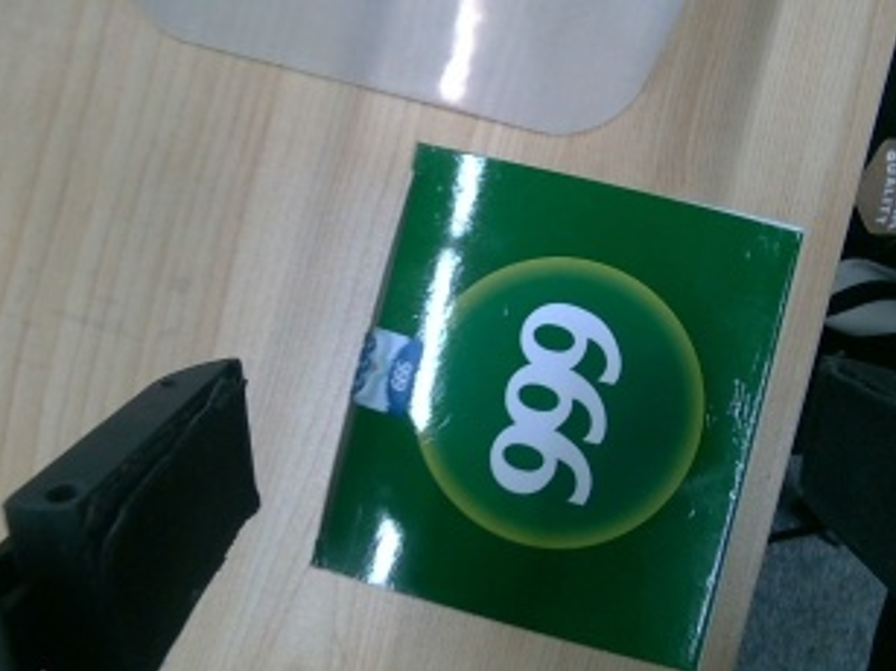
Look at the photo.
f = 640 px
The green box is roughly 7.5 cm across.
